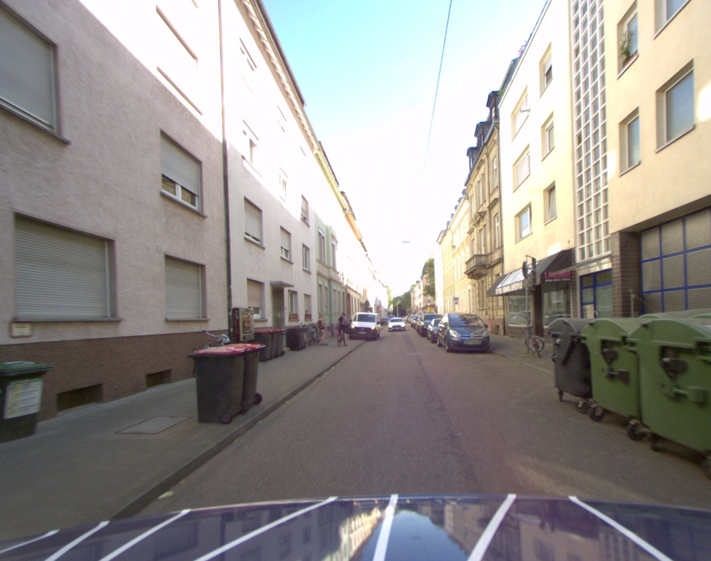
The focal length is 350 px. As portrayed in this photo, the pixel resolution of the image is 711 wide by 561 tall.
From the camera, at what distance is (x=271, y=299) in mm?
14304

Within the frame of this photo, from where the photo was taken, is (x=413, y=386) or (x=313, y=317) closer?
(x=413, y=386)

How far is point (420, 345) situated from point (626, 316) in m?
10.3

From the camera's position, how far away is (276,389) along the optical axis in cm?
791

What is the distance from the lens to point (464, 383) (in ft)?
25.3

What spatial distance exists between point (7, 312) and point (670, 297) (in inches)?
508

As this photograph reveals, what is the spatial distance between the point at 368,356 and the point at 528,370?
6773mm

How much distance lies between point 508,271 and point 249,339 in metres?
14.8

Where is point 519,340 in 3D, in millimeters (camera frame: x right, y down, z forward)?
(8648, 3097, 16964)

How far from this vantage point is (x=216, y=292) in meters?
10.2

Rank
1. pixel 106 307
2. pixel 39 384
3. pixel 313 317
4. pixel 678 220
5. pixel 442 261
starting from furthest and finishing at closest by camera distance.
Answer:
pixel 442 261
pixel 313 317
pixel 678 220
pixel 106 307
pixel 39 384

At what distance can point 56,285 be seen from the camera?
19.5ft

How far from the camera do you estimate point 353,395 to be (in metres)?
7.38

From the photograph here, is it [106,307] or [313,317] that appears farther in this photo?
[313,317]

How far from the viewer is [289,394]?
7.42m

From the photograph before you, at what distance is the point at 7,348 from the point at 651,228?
13.1 meters

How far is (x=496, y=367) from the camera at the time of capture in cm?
990

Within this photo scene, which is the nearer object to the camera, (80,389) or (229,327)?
(80,389)

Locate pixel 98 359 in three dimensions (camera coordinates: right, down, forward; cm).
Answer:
(-426, 137, 627)

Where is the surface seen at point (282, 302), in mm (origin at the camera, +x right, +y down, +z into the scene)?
(-3062, 1002, 15712)

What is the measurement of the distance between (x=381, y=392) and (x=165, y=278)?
5528 millimetres

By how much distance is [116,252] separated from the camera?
273 inches

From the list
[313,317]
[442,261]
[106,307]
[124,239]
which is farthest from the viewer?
[442,261]
